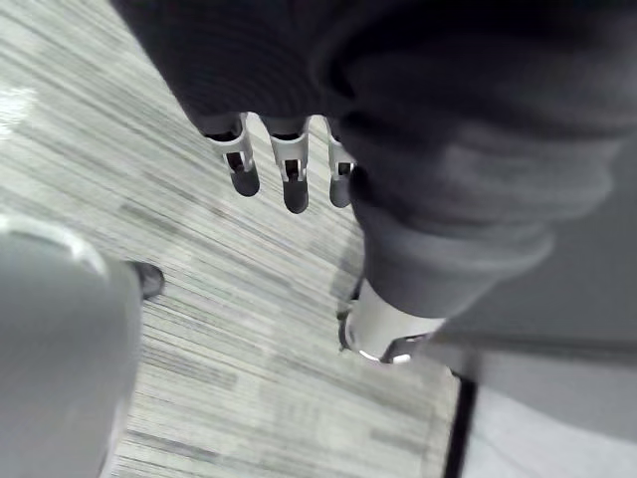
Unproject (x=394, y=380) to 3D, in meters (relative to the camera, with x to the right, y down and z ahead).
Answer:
(0.170, 0.337, 0.764)

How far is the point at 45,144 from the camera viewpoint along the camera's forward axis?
50.9 centimetres

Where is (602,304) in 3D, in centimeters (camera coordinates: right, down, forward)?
(29.2, 6.0, 32.1)

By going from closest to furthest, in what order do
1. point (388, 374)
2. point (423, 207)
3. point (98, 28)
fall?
1. point (423, 207)
2. point (98, 28)
3. point (388, 374)

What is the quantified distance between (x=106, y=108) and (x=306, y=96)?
667 millimetres

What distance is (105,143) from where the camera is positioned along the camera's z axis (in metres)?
0.55

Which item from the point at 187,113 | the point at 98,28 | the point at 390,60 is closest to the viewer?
the point at 390,60

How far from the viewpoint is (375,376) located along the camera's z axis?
74.0 cm

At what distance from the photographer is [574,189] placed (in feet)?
0.20

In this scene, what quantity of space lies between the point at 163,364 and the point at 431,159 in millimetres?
619

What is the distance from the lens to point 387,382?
75.3cm

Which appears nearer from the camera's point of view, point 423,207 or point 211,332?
point 423,207

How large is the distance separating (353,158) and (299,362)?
2.119ft

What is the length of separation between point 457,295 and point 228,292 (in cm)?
57.2

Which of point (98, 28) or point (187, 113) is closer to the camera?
point (187, 113)

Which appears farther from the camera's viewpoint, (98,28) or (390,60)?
(98,28)

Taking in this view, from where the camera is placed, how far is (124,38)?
58.7 cm

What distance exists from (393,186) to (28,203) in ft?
2.16

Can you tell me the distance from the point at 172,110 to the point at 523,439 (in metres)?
1.00

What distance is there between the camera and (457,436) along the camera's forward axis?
2.495ft

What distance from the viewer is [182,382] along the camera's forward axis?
0.55 metres

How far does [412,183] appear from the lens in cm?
6.8

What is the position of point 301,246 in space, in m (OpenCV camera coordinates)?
(-0.061, -0.003, 0.695)
